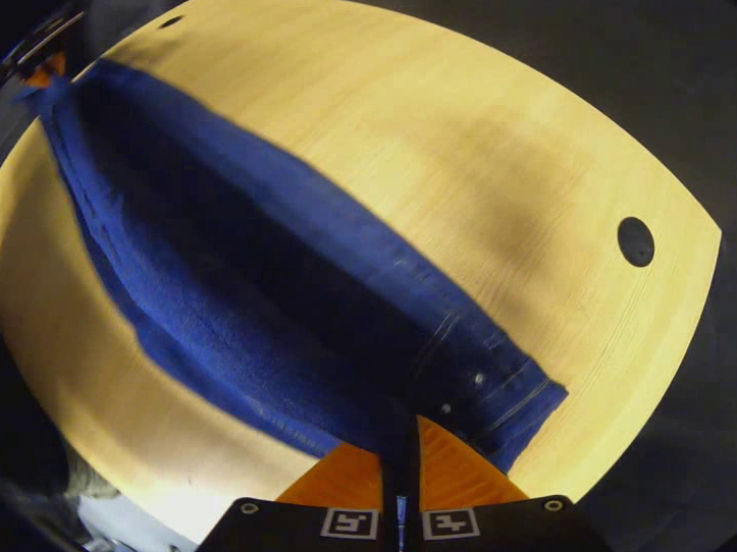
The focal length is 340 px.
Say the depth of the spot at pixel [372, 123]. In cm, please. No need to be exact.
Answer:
26cm
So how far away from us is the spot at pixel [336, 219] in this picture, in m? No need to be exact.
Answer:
0.24m
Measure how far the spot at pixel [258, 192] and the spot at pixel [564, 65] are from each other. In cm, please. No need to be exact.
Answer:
36cm
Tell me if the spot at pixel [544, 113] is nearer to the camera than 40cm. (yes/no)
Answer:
yes
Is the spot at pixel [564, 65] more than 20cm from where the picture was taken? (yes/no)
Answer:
yes
